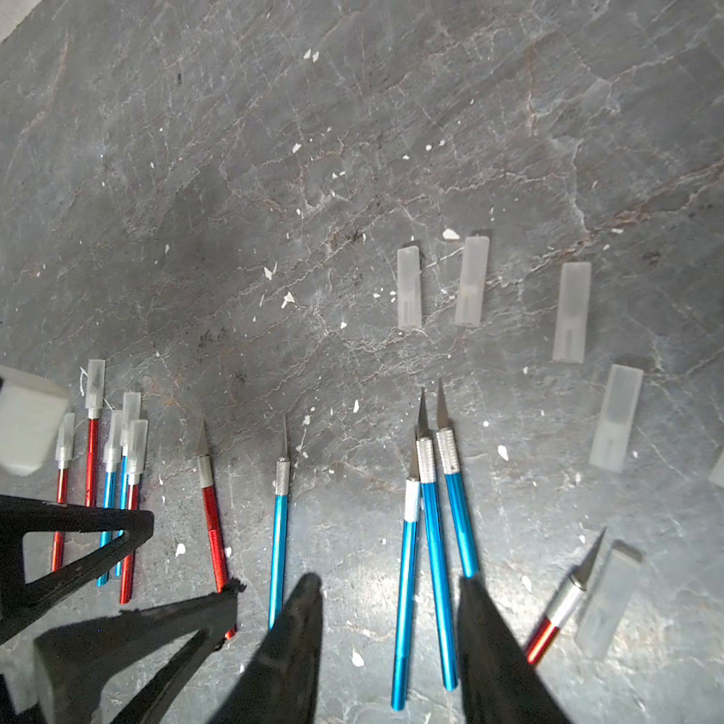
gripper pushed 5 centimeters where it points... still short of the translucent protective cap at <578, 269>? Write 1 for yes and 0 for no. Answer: 1
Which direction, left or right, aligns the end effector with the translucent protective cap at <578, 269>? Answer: right
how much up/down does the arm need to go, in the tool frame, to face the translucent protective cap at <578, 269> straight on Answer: 4.3 centimeters up
